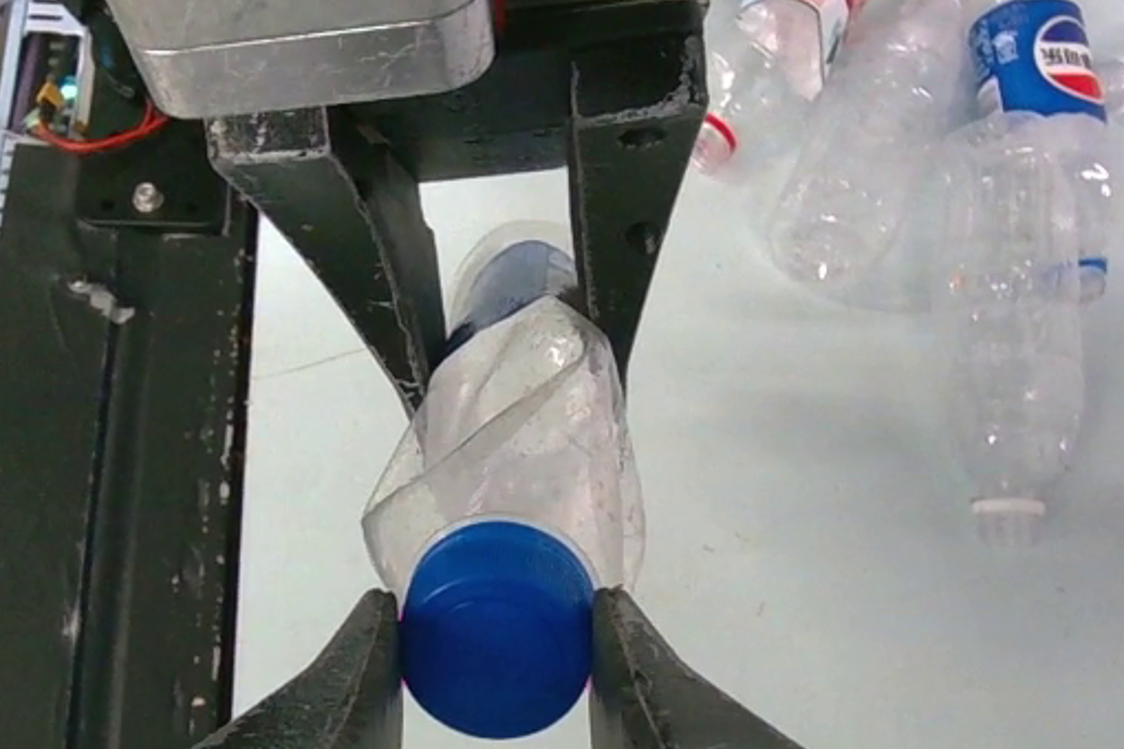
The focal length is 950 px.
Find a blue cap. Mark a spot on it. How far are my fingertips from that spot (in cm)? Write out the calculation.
Where the fingertips would meet: pixel (499, 607), depth ≈ 14.9 cm
Blue cap: pixel (499, 600), depth ≈ 13.3 cm
Ahead = object depth − fingertip depth = 13.3 − 14.9 = -1.6 cm
Right of the fingertips ≈ 0.0 cm
Down from the fingertips ≈ -0.3 cm
Total distance = √(ahead² + right² + down²) = √((-1.6)² + 0.0² + (-0.3)²) = 1.6 cm
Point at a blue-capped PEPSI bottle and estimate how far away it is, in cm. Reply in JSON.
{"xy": [1030, 49], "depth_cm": 50.5}
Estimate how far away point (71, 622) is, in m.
0.41
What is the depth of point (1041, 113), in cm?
49.7
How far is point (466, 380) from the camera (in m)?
0.20
